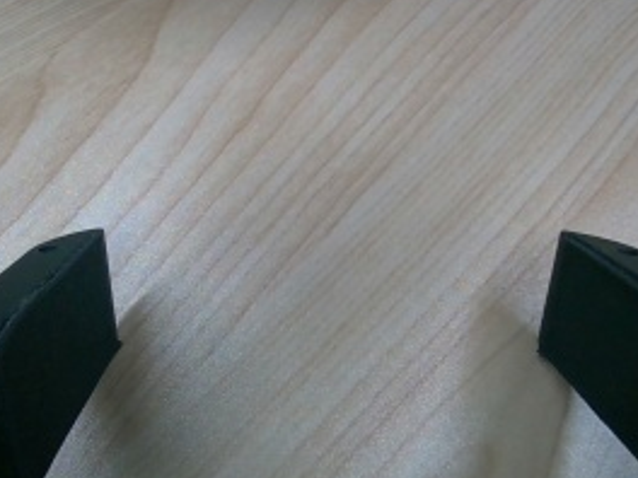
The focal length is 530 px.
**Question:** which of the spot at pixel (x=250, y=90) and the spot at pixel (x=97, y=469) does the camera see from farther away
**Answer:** the spot at pixel (x=250, y=90)

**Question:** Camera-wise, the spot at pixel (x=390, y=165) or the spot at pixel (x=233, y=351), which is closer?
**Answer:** the spot at pixel (x=233, y=351)

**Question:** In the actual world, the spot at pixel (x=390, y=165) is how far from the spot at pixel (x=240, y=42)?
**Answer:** 5.2 centimetres

